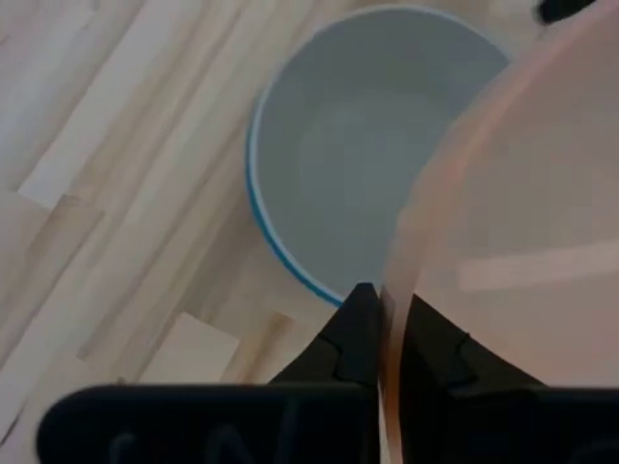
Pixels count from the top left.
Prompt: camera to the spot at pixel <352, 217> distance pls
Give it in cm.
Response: Around 27.6 cm.

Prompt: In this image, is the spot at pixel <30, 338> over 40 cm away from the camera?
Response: No.

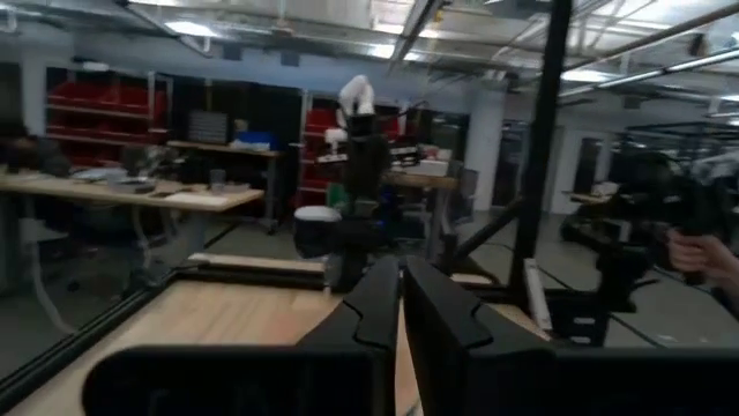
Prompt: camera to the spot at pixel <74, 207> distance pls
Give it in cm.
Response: Around 246.2 cm.

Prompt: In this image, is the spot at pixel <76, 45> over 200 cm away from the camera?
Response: Yes.

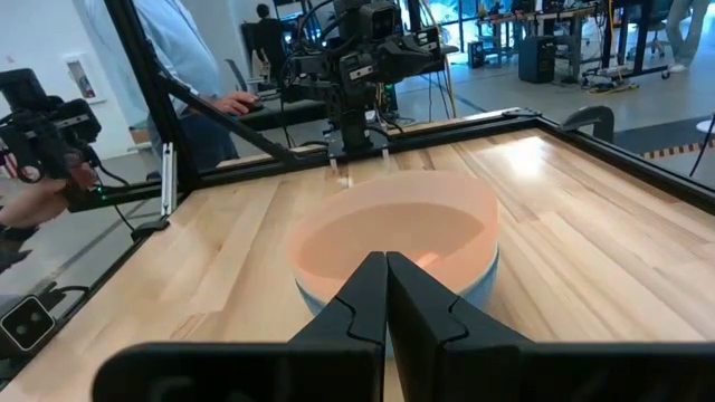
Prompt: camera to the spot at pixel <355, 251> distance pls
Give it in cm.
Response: Around 34.3 cm.

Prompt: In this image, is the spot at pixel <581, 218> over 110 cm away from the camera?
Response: No.

